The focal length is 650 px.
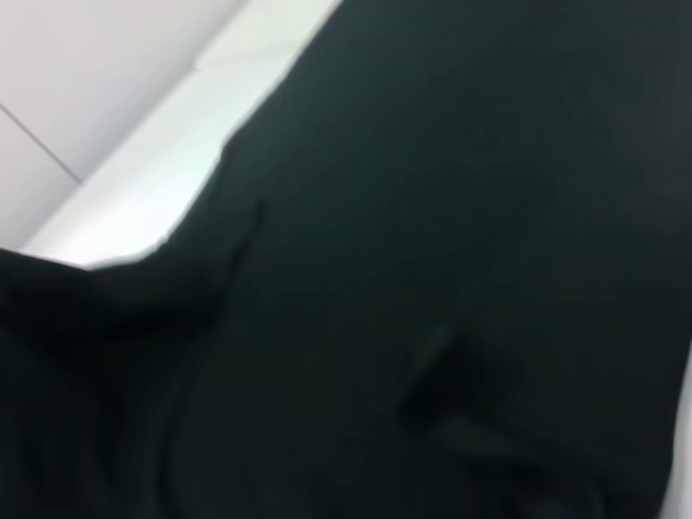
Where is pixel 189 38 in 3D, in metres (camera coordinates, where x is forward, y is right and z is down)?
(1.007, -0.248, -0.341)

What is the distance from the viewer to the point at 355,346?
0.372 m

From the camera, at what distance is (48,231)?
826 millimetres

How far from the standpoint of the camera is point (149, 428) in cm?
42.8

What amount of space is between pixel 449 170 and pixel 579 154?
8.7 centimetres

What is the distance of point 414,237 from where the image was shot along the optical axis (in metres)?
0.406

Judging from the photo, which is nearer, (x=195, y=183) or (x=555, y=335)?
(x=555, y=335)

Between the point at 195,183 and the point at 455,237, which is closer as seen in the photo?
the point at 455,237

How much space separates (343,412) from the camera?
0.345 meters

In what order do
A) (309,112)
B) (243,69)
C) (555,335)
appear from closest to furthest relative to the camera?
(555,335)
(309,112)
(243,69)

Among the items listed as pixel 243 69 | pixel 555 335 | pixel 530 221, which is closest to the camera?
pixel 555 335

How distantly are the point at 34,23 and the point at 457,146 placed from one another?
2.279ft

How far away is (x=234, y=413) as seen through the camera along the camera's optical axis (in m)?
0.391

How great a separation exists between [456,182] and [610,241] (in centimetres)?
12.1

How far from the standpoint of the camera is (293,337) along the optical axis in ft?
1.338

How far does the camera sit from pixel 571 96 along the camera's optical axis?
1.334ft

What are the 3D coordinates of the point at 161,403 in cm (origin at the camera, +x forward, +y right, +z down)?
(43.8, -12.7, 9.5)

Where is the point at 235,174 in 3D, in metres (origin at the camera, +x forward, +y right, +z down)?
(0.613, -0.110, -0.081)

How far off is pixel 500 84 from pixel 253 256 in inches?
8.54

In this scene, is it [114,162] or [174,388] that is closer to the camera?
[174,388]

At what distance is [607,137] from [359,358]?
0.184 meters

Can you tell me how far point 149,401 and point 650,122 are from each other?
13.99 inches

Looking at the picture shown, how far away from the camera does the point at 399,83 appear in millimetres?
544
